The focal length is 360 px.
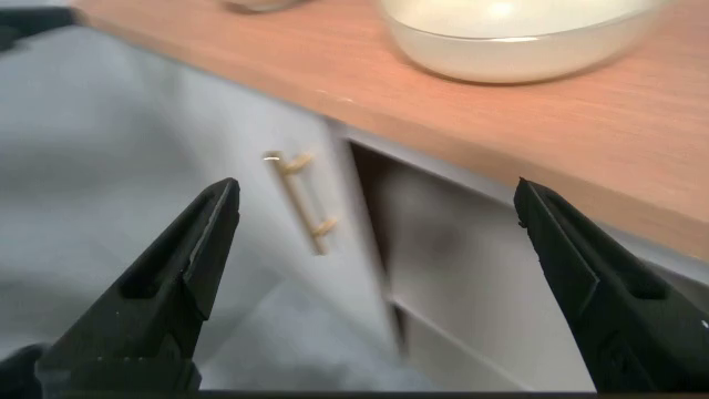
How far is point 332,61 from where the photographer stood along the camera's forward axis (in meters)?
0.242

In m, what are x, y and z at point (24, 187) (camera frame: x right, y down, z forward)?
(-0.439, -0.013, 0.482)

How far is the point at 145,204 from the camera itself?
60.4 cm

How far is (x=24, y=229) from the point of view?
0.502 meters

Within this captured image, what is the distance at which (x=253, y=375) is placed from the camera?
889 millimetres

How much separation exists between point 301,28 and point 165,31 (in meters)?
0.147

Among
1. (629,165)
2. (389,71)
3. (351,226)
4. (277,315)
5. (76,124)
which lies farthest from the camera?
(277,315)

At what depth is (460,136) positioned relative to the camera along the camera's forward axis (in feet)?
0.553

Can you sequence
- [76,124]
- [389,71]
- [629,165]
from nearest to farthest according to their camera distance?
[629,165]
[389,71]
[76,124]

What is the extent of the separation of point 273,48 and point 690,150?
0.823ft

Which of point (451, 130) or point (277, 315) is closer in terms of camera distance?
point (451, 130)

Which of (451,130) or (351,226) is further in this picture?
(351,226)

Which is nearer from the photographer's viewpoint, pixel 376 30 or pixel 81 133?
pixel 376 30

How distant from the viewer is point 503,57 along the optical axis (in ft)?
0.562

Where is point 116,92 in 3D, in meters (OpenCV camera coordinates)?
(-0.333, -0.148, 0.508)

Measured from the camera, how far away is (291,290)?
100.7 centimetres

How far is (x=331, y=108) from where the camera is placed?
0.714 feet

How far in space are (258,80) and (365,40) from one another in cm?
8.0

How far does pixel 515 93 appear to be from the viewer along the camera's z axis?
185mm

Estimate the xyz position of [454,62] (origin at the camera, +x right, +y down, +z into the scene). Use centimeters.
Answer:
(5.2, -6.9, 18.6)

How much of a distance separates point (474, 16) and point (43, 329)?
76.6 centimetres

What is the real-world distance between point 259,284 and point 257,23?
74.3 centimetres

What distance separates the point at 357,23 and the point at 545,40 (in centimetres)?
15.9
